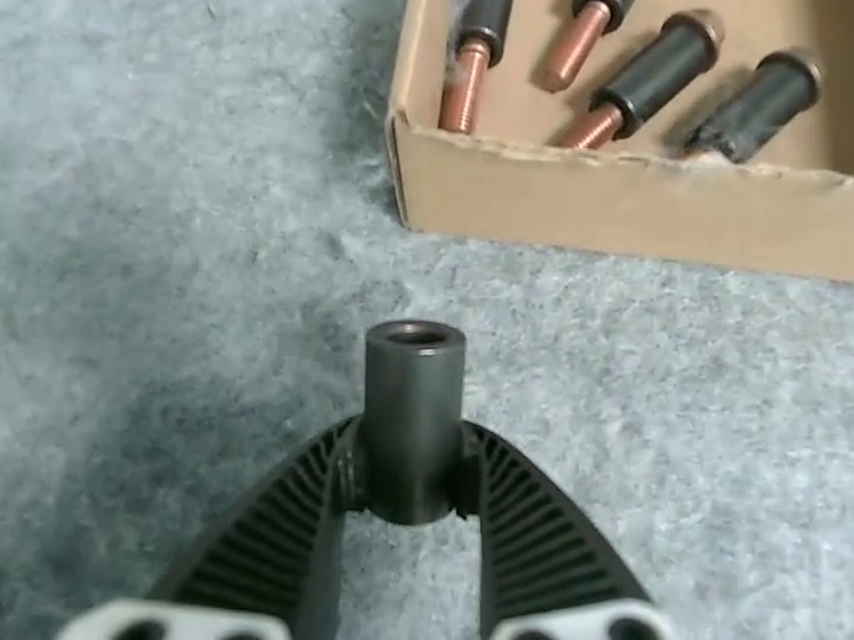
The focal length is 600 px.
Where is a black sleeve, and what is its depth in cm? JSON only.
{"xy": [415, 374], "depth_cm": 10.4}
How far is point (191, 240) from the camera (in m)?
0.174
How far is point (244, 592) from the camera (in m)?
0.081
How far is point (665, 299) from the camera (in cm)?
16.7
